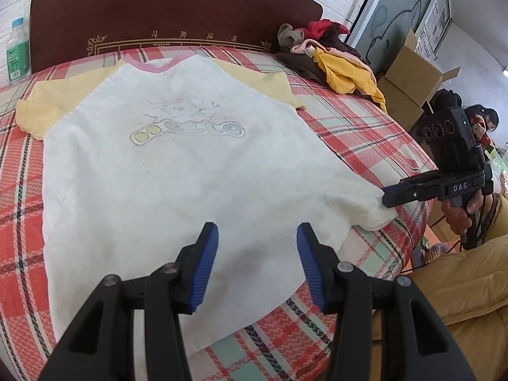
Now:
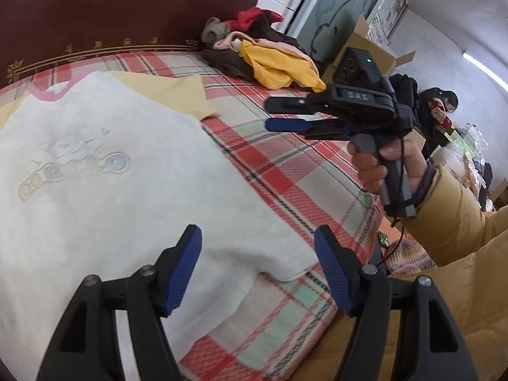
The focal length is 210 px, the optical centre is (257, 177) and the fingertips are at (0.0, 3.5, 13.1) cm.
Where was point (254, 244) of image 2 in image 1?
[354, 197]
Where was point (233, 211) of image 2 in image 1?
[334, 174]
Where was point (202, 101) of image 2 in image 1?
[290, 95]
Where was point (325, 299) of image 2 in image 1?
[394, 257]
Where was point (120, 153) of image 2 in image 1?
[235, 123]
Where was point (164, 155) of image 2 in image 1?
[272, 130]
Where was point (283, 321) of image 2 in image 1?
[369, 266]
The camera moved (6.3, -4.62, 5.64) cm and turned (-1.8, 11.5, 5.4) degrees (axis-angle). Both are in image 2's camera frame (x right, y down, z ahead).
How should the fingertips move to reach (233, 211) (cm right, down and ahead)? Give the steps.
Match in image 1: (334, 174)
Lens distortion: small
Corrected for the turn = (334, 174) rotated by (1.8, -11.5, -5.4) degrees = (288, 163)
Parallax in x = 288 - 233 = 55 px
Pixels from centre = 288 - 257 = 31 px
Depth = (focal length * move right - pixels from centre * move ahead) / parallax = (210 * 6.3 - 31 * 5.64) / 55 = (1323 - 174.84) / 55 = 1148.16 / 55 = 20.9 cm
Right of the camera = (x - centre x) * depth / focal length = (233 - 257) * 20.9 / 210 = -2.4 cm
Down from the camera = (y - centre y) * depth / focal length = (211 - 177) * 20.9 / 210 = 3.4 cm
From the fingertips = (right, down, depth) - fingertips = (-2.4, 3.4, 20.9) - (0.0, 3.5, 13.1) = (-2.4, -0.1, 7.8) cm
Is that point where the fingertips would close? no
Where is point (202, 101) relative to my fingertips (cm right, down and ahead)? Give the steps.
Match in image 1: (290, 95)
Lens distortion: too large to triangulate
Depth by eye ≈ 32.3 cm
Right of the camera ≈ -9.2 cm
Down from the camera ≈ -12.6 cm
From the fingertips = (right, down, depth) - fingertips = (-9.2, -12.6, 32.3) - (0.0, 3.5, 13.1) = (-9.2, -16.1, 19.2) cm
Is that point where the fingertips would close? no
